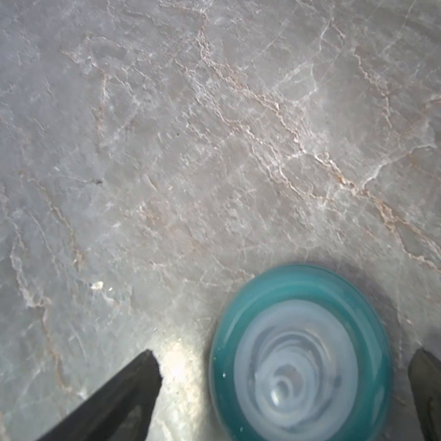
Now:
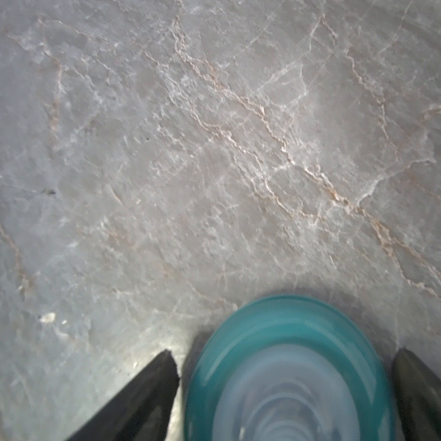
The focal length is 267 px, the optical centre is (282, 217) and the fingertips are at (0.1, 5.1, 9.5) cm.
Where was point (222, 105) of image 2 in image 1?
[242, 103]
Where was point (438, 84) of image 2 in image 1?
[440, 76]
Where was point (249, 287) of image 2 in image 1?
[266, 260]
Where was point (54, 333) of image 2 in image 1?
[103, 298]
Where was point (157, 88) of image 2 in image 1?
[185, 90]
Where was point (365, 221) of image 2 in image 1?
[370, 201]
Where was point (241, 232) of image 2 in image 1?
[258, 213]
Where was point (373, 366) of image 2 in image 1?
[376, 330]
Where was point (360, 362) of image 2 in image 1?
[364, 324]
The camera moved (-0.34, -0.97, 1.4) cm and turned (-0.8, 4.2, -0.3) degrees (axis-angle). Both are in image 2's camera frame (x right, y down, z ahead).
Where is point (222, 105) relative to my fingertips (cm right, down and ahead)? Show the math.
Same point in image 1: (242, 103)
Lens distortion: small
With the camera's turn undone = (242, 103) rotated by (0.8, -4.2, 0.3) degrees = (222, 97)
Shift in y = 97 - 105 = -8 px, too small to triangulate
Depth by eye: about 12.9 cm
Right of the camera: about -2.9 cm
Down from the camera: about -5.0 cm
From the fingertips = (right, down, depth) - fingertips = (-2.9, -5.0, 12.9) - (0.1, 5.1, 9.5) = (-3.0, -10.1, 3.4) cm
Between the fingers? no
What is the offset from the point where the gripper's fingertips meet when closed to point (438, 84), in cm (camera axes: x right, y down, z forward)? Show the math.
Same point in image 1: (440, 76)
Lens distortion: small
With the camera's turn undone = (440, 76) rotated by (0.8, -4.2, 0.3) degrees = (416, 78)
Shift in x = 416 - 438 = -22 px
Pixels from centre = 416 - 282 = 134 px
Depth = (focal length * move right - pixels from centre * move ahead) / shift = (267 * (-0.34) - 134 * 1.4) / (-22) = (-90.78 - 187.6) / (-22) = -278.38 / (-22) = 12.7 cm
Right of the camera: about 7.5 cm
Down from the camera: about -5.9 cm
From the fingertips = (right, down, depth) - fingertips = (7.5, -5.9, 12.7) - (0.1, 5.1, 9.5) = (7.4, -11.0, 3.2) cm
Between the fingers? no
